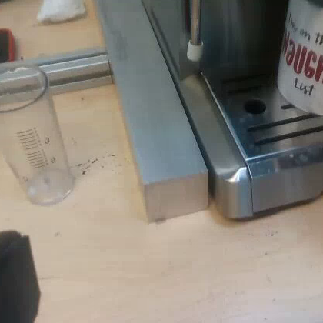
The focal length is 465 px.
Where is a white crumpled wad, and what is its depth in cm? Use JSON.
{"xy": [60, 5], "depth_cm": 58.3}
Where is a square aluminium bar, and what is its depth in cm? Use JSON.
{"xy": [143, 92], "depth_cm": 41.6}
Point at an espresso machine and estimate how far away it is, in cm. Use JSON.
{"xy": [240, 0], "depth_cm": 38.0}
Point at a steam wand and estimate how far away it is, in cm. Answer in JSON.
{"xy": [195, 8], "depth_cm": 36.9}
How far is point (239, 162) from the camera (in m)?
0.349
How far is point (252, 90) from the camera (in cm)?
40.3
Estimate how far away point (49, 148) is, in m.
0.356
